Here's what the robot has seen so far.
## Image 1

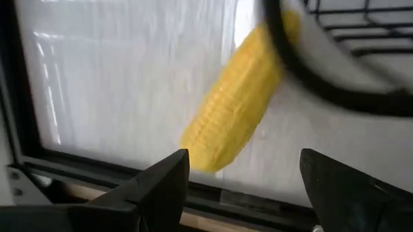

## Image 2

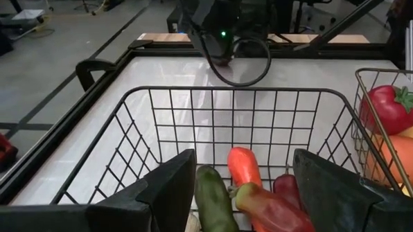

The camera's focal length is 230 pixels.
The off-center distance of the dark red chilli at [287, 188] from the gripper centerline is 2.7 in to the right.
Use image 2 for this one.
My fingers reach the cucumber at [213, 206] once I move 0.9 in to the left, 5.2 in down and 4.7 in forward.
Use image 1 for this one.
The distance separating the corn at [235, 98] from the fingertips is 1.6 in.
